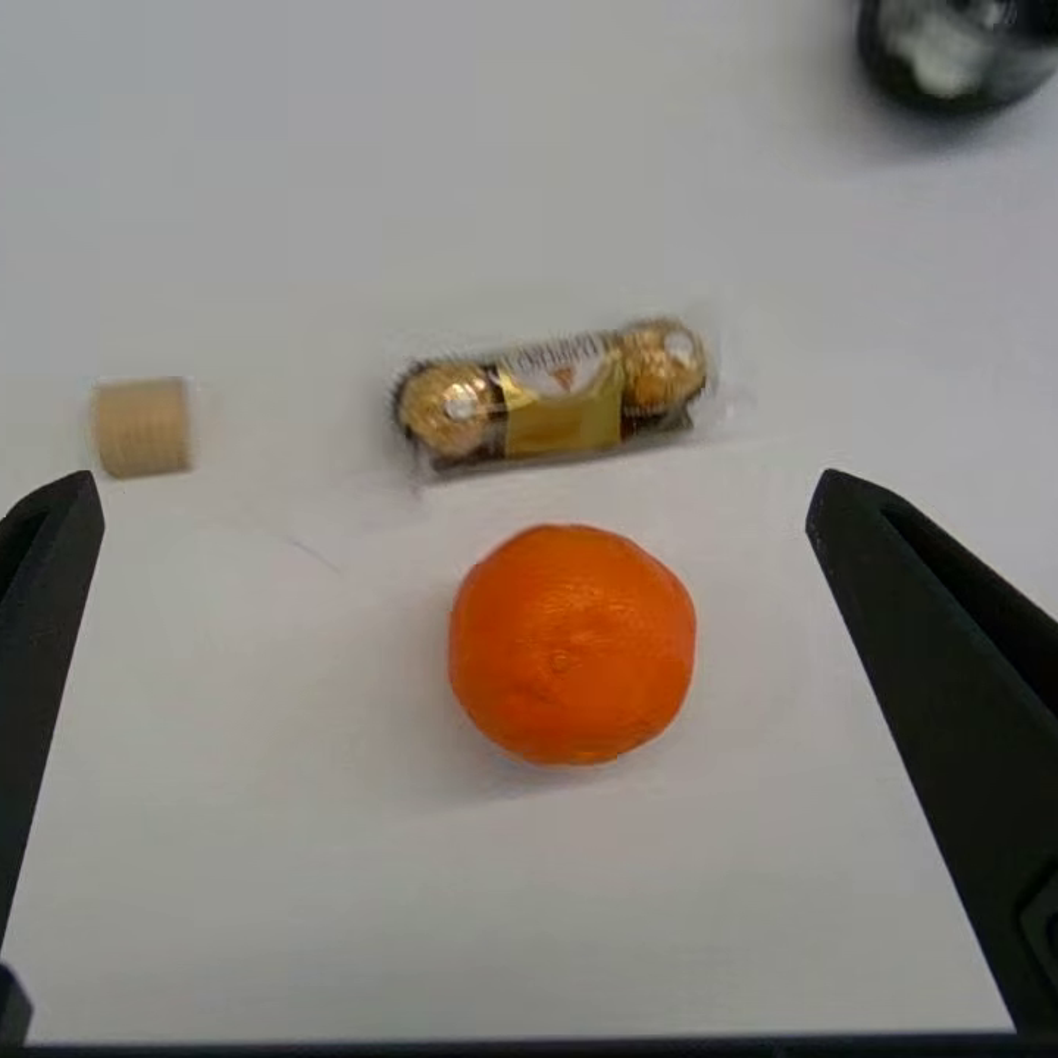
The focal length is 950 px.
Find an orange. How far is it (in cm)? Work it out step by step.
Pixel: (572, 644)
Endpoints: (448, 645), (695, 645)
Apparent span = 695 - 448 = 247 px
Actual span ~ 7.1 cm
Depth = focal length * actual span / apparent span = 950 * 7.1 / 247 = 27.3 cm
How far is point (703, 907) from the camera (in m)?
0.31
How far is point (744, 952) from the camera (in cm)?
31.1
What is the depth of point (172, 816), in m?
0.32
